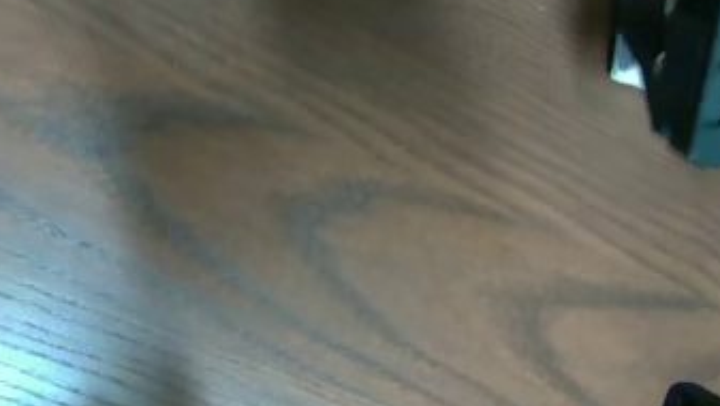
What's the depth of the spot at (137, 255) in this frame, in cm? Digits only.
26.4
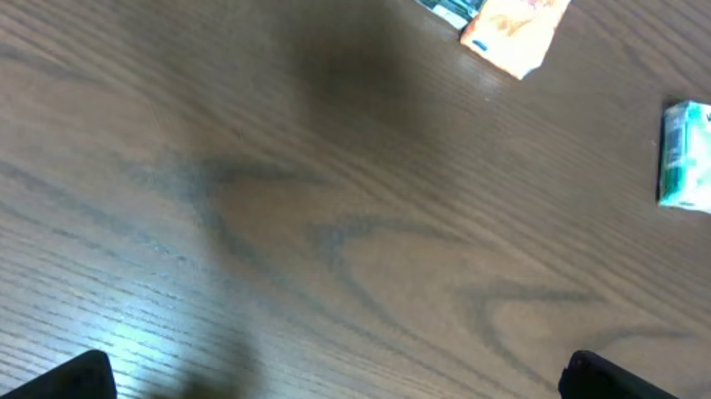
What's the depth of the spot at (178, 383) in this frame, in cm? Digits only.
25.2
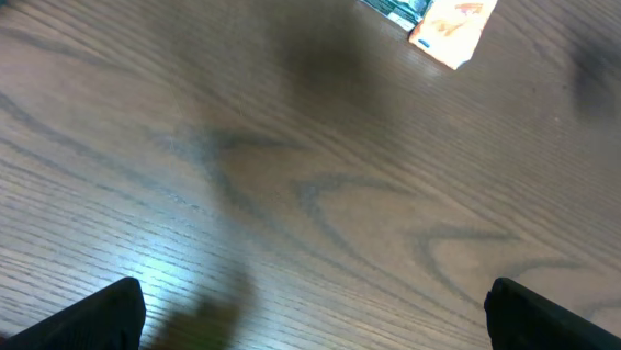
What's the depth of the spot at (533, 78) in this frame, in cm? Digits only.
35.2
